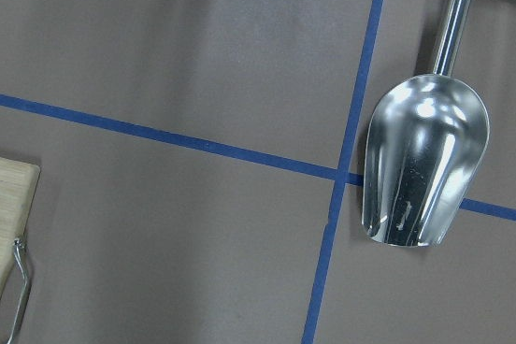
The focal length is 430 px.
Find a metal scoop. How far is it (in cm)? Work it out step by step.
Position in the image: (428, 134)
Edge pixels: (395, 88), (488, 131)
Apparent span = sqrt((488 - 395)^2 + (131 - 88)^2) = 102 px
Physical span ≈ 8.2 cm
Distance from the camera = focal length * physical span / apparent span = 430 * 8.2 / 102 = 34.6 cm
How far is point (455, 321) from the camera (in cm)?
38.0
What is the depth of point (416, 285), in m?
0.381
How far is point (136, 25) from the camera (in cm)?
39.2
